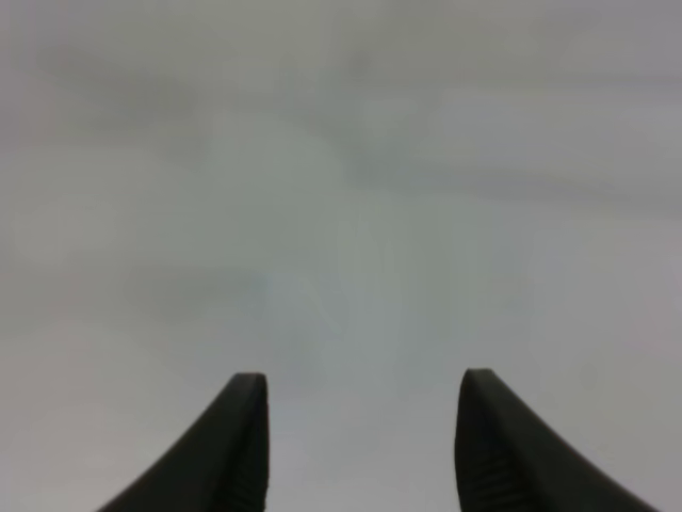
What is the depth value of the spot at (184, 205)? approx. 162 millimetres
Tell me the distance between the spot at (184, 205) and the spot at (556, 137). approx. 92 millimetres
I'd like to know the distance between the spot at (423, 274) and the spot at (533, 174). approx. 36 millimetres
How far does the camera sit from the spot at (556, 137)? approx. 156 millimetres
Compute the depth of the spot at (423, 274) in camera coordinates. approx. 159 millimetres
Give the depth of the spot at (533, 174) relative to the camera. approx. 156 millimetres
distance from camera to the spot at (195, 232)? approx. 162 millimetres
